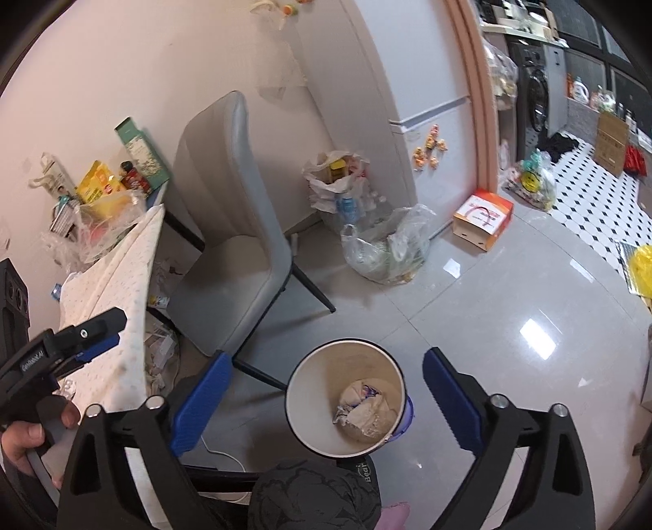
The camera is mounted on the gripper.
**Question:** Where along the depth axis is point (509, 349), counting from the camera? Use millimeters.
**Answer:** 683 mm

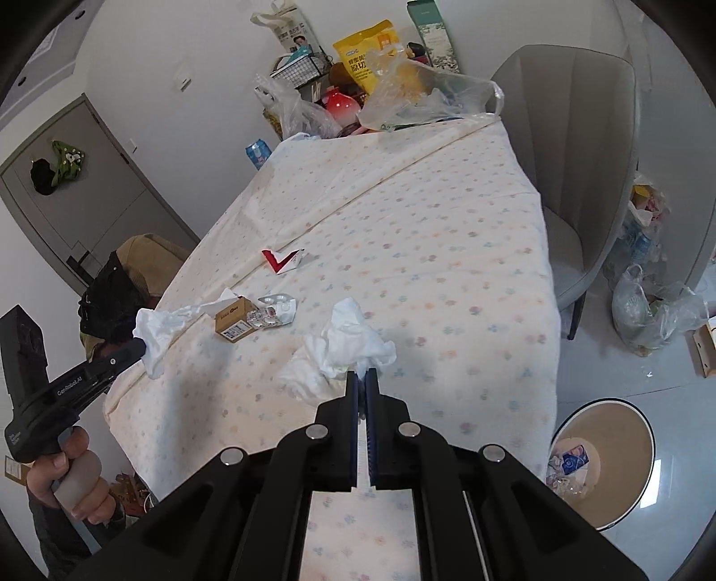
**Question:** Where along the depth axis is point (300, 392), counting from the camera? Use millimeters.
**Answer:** 139 mm

